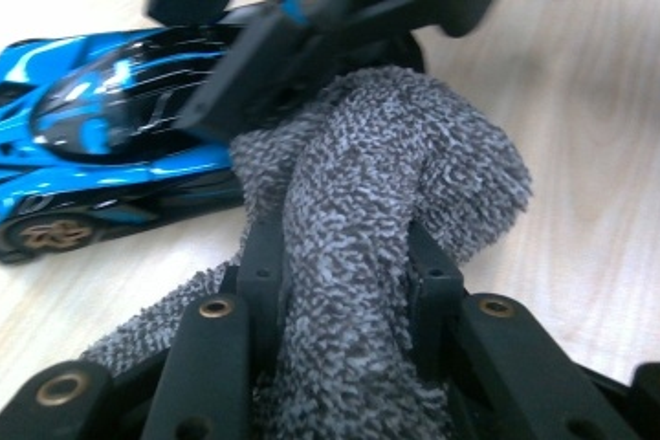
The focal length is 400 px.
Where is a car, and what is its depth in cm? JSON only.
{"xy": [70, 169], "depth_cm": 11.0}
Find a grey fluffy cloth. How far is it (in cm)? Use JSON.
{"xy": [387, 156], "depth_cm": 8.2}
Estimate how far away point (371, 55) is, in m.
0.115
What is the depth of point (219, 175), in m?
0.115
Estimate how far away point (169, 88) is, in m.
0.111
